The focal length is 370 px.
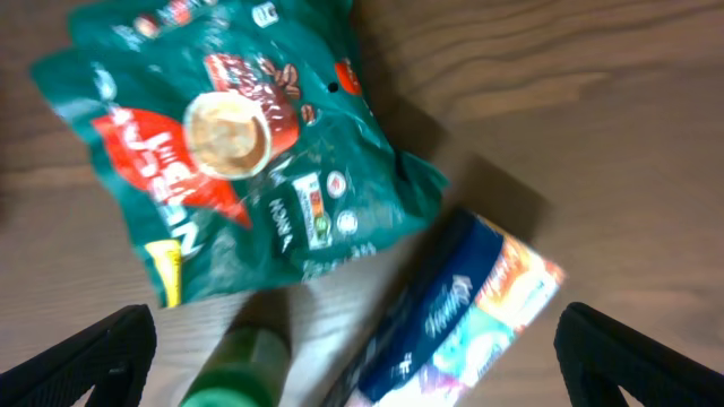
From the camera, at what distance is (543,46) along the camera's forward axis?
269mm

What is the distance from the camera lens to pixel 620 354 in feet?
0.231

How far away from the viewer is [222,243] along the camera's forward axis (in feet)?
0.777

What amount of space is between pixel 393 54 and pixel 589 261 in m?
0.232

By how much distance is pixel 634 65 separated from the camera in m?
0.270

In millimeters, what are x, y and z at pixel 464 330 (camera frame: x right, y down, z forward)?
(73, 89, 254)

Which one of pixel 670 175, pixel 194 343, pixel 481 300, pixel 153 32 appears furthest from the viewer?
pixel 194 343

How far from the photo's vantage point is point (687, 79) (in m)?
0.271

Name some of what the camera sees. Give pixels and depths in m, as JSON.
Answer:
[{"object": "green Nescafe bag", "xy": [236, 147], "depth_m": 0.225}, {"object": "blue tissue pack", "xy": [464, 311], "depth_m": 0.251}, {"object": "green-lidded jar", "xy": [244, 367], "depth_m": 0.260}]

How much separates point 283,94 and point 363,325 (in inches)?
8.10

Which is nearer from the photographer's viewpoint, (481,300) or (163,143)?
(163,143)

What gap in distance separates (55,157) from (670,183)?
19.45 inches

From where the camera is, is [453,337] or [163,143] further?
[453,337]

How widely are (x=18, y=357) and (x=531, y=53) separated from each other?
513mm

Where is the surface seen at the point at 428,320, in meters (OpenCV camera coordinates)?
(0.049, 0.083, 0.256)

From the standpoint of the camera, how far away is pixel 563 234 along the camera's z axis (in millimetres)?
298

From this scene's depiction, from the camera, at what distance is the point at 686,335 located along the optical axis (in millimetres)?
314

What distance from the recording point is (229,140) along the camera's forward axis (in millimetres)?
224
